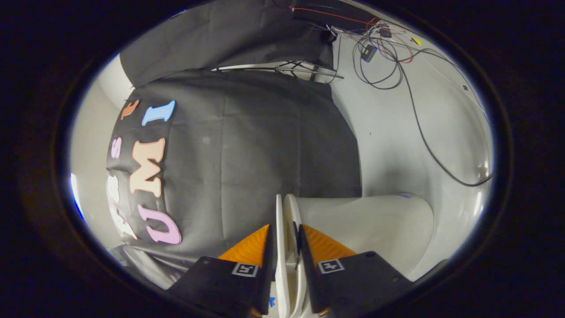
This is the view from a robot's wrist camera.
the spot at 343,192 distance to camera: 19.9 in.
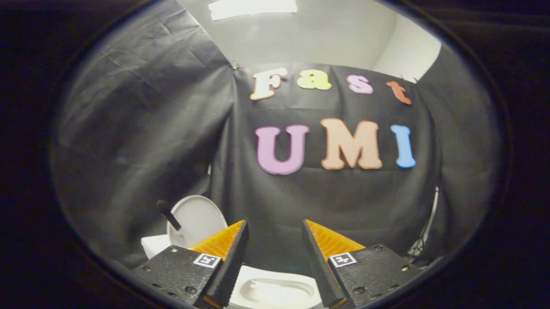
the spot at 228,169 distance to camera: 30.4 in.
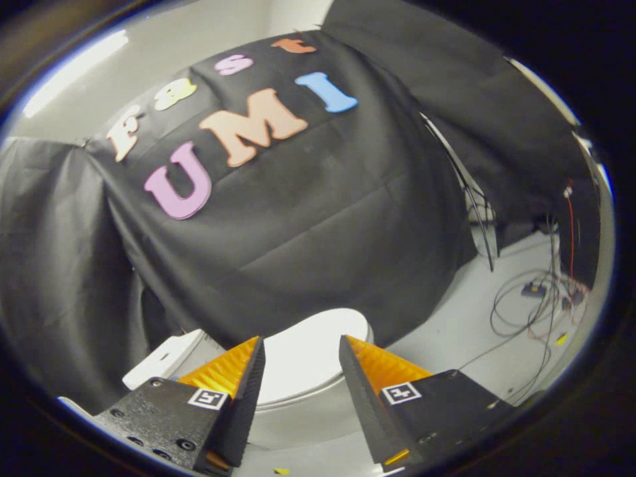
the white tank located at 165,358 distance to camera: 13.2 in.
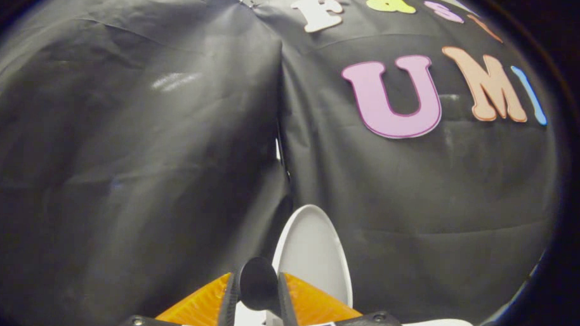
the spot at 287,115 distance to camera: 23.8 in.
